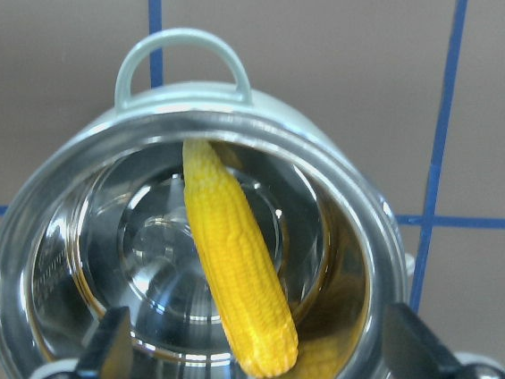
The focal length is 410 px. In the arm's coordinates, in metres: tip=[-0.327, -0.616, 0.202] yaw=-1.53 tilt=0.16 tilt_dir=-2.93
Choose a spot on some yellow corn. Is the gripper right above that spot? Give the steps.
Yellow corn: pixel (249, 298)
Where the gripper would land: (235, 211)
Error right in the picture ≈ 0.009 m
Error up in the picture ≈ -0.060 m
Picture right, in the arm's axes = (cos(yaw), sin(yaw)) = (cos(-1.53), sin(-1.53)) = (0.041, -0.999)
Picture up, in the arm's axes = (-sin(yaw), cos(yaw)) = (0.999, 0.041)
Move = error right * picture right + error up * picture up = 0.009 * (0.041, -0.999) + (-0.060) * (0.999, 0.041) = (-0.060, -0.011) m
New position = tip + move = (-0.327, -0.616) + (-0.060, -0.011) = (-0.387, -0.627) m
Distance to move = sqrt((-0.060)^2 + (-0.011)^2) = 0.061 m
Lined up (within 0.02 m)? 0.061 >= 0.02, so no
